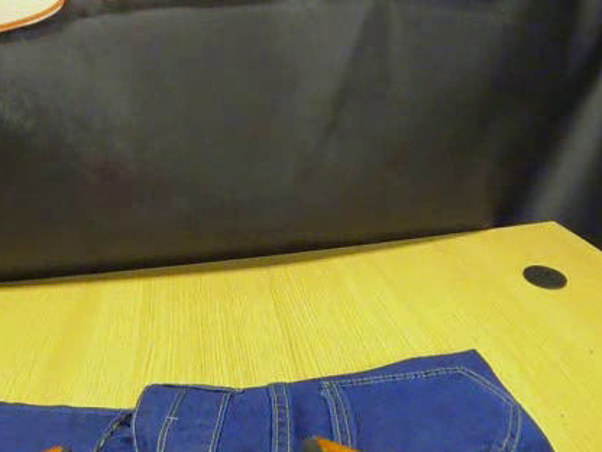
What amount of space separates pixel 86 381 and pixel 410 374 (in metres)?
0.26

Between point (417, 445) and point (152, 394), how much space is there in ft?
0.56

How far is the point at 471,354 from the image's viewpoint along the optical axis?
33.6cm

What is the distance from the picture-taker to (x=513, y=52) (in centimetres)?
53.5

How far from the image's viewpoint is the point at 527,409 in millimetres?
318

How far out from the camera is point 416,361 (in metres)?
0.33

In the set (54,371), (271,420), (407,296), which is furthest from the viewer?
(407,296)

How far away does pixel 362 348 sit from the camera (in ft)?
1.31

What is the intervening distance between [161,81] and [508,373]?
0.46 m

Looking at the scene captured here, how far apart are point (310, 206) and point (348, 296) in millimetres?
131

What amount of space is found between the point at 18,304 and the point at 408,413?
434mm

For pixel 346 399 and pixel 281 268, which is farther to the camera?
pixel 281 268

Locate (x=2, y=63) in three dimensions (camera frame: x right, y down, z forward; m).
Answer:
(-0.292, -0.201, 0.376)

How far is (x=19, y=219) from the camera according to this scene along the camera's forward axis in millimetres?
457

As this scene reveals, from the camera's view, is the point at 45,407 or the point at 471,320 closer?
the point at 45,407

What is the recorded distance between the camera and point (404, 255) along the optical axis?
56.7 cm

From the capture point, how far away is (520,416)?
0.812 ft

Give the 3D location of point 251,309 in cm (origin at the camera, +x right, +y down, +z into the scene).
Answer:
(-4.9, 9.5, 45.8)

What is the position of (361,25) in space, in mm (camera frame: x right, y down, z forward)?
(80, -252, 476)

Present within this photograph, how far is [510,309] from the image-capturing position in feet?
1.48

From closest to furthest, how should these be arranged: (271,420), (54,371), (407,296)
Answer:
(271,420), (54,371), (407,296)

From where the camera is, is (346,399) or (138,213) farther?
(138,213)

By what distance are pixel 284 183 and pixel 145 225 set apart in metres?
0.17
